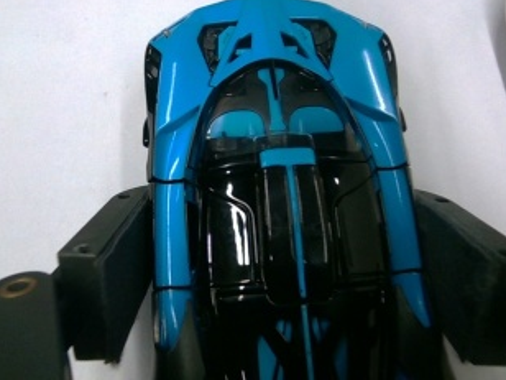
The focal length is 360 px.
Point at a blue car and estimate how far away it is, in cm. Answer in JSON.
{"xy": [291, 300], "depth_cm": 6.3}
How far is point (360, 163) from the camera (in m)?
0.085
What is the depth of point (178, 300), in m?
0.068
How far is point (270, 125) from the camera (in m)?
0.087
